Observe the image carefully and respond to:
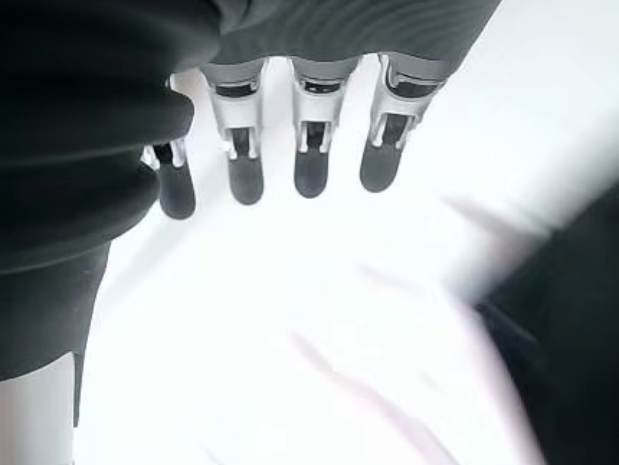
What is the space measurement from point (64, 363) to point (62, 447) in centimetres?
1.8

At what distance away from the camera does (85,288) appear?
0.064 meters

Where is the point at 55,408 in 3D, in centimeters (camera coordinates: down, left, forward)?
(2.8, 4.0, 6.6)

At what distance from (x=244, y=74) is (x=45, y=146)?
88 millimetres

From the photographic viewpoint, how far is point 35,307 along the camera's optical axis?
0.057 metres

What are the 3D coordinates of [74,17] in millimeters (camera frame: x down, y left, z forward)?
(-22, 25, 48)

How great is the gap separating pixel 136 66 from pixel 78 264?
27 millimetres

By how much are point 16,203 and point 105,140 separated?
0.013 m

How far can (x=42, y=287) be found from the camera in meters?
0.057

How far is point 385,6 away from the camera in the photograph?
8.6cm

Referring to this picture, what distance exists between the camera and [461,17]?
0.304 feet

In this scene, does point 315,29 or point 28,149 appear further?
point 315,29

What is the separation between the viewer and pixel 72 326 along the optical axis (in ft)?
0.211

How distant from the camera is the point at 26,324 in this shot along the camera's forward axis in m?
0.057

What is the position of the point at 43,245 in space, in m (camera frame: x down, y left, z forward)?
(0.002, 0.033, 0.054)

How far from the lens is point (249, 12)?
7.2cm

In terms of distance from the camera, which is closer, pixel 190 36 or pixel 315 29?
pixel 190 36

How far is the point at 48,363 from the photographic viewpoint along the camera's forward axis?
62 mm

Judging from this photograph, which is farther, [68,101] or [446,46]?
[446,46]
